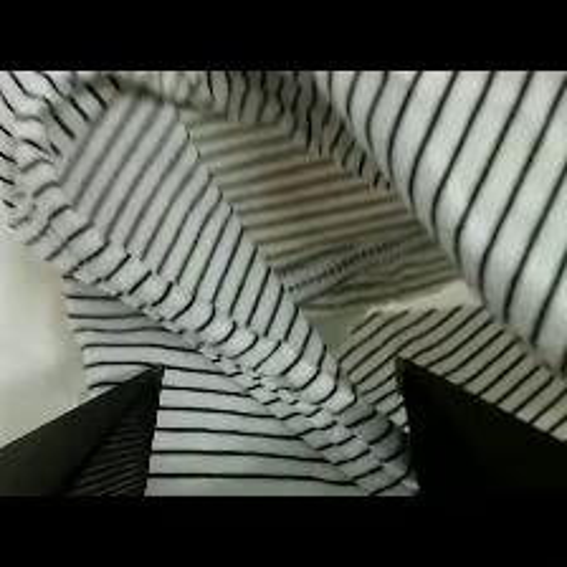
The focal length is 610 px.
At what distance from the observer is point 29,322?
0.644ft

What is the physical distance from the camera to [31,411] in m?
0.20
